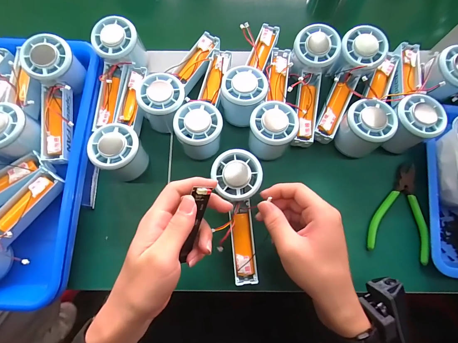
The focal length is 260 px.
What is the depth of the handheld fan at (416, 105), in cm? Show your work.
Opposite edges: (409, 49), (389, 152)
Real size ≈ 13.8 cm
Size in the image = sqrt((409 - 389)^2 + (152 - 49)^2) = 105 px
Depth = focal length * real size / size in the image = 260 * 13.8 / 105 = 34.2 cm
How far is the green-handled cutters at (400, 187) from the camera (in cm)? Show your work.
Opposite edges: (405, 163), (425, 265)
Real size ≈ 13.5 cm
Size in the image = sqrt((425 - 405)^2 + (265 - 163)^2) = 104 px
Depth = focal length * real size / size in the image = 260 * 13.5 / 104 = 33.8 cm
